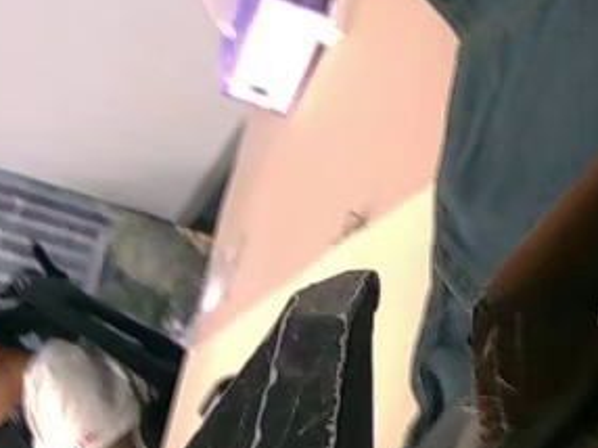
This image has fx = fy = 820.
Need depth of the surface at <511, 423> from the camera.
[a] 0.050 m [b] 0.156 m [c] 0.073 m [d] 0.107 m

[d]

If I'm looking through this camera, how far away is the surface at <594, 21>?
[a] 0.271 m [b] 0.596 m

[a]

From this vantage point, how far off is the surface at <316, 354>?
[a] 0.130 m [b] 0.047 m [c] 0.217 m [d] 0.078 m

[d]

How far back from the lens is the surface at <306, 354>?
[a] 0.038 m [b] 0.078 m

[b]

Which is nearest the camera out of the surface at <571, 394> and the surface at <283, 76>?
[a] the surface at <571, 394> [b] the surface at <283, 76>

[a]

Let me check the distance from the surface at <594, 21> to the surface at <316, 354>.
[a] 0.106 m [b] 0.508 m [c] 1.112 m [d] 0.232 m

[d]

